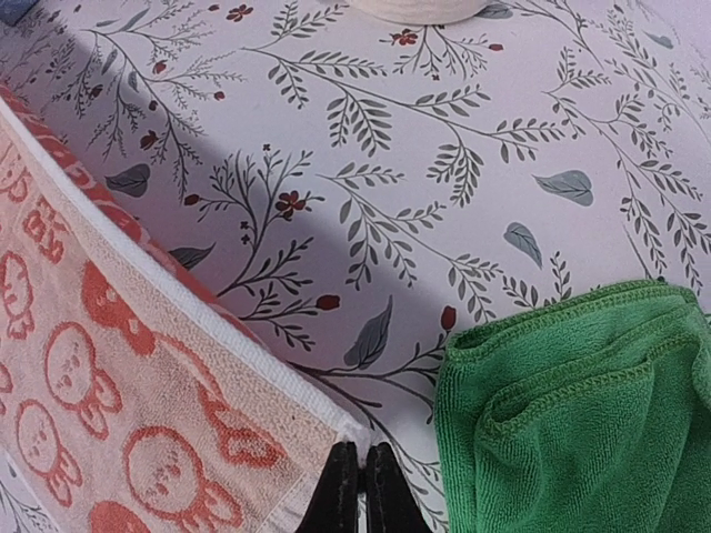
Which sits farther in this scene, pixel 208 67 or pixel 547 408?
pixel 208 67

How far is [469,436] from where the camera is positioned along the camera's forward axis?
13.4 cm

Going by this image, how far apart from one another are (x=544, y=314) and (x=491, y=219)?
0.048m

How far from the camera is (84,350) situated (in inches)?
6.24

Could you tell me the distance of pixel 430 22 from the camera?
176mm

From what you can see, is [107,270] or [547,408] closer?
[547,408]

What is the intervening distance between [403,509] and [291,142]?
15.8 centimetres

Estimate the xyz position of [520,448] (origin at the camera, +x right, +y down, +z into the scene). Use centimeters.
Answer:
(5.7, 6.5, 11.5)

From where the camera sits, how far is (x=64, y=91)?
20.0cm

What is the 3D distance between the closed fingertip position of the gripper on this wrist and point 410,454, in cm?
5.9

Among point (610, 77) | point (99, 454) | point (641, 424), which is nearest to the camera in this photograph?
point (641, 424)

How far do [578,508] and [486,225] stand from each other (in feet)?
0.418

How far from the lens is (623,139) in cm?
16.2

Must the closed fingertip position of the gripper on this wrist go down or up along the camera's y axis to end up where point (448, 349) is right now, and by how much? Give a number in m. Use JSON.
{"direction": "up", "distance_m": 0.022}

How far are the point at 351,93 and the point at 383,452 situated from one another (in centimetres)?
16.0

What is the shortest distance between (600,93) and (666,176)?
5.9cm

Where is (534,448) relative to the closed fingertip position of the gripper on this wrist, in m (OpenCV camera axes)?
(0.063, 0.015, 0.023)

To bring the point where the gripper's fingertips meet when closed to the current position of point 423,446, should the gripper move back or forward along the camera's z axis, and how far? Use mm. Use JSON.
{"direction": "forward", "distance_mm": 49}

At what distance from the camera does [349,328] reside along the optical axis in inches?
6.09

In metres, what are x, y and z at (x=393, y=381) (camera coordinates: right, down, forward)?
(0.015, 0.048, 0.149)

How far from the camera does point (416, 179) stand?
0.541 ft

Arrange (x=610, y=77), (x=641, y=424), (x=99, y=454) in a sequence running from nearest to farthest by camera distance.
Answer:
(x=641, y=424), (x=99, y=454), (x=610, y=77)

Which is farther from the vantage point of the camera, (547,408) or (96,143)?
(96,143)

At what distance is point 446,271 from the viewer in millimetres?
156

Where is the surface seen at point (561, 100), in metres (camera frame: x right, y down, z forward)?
(0.108, -0.087, 0.169)

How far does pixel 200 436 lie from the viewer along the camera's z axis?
0.146 m

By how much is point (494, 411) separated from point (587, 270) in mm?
78
